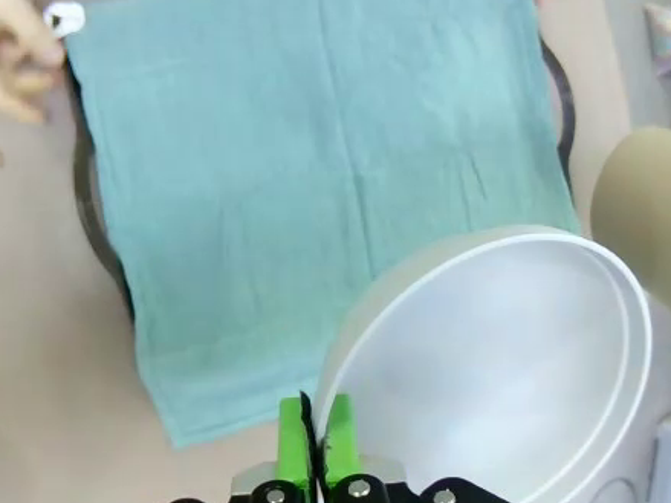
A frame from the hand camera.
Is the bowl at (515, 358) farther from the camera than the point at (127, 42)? No
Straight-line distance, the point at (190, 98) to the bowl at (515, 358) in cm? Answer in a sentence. distance from the point at (190, 98) to the bowl at (515, 358) is roughly 32.0 cm
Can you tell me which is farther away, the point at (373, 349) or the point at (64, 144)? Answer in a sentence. For the point at (373, 349) versus the point at (64, 144), the deeper object is the point at (64, 144).
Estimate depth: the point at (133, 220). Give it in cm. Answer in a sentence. Along the camera's viewing axis, the point at (133, 220) is 39.5 cm out.
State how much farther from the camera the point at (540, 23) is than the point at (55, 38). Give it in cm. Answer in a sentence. The extra depth of the point at (540, 23) over the point at (55, 38) is 14.0 cm.
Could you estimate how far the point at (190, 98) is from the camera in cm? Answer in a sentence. The camera is separated from the point at (190, 98) by 40.2 cm.
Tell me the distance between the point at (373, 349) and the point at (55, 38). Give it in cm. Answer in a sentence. The distance separating the point at (373, 349) and the point at (55, 38) is roughly 31.8 cm.
